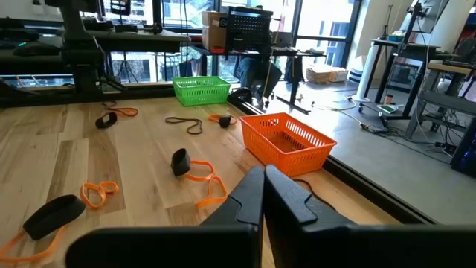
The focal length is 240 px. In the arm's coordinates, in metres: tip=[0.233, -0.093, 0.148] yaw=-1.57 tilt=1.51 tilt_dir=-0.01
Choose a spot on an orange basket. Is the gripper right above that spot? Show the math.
Orange basket: pixel (288, 145)
Going straight down, the gripper lands: below the picture
Offset right in the picture ~ 0.094 m
Offset up in the picture ~ 0.343 m
Picture right, in the arm's axes = (cos(yaw), sin(yaw)) = (cos(-1.57), sin(-1.57)) = (0.001, -1.000)
Picture up, in the arm's axes = (-sin(yaw), cos(yaw)) = (1.000, 0.001)
Move = offset right * picture right + offset up * picture up = 0.094 * (0.001, -1.000) + 0.343 * (1.000, 0.001) = (0.343, -0.094) m
Goal = tip + move = (0.233, -0.093) + (0.343, -0.094) = (0.576, -0.187) m
Length of the move = sqrt(0.343**2 + (-0.094)**2) = 0.356 m
Lined up (within 0.02 m)? 0.356 >= 0.02, so no
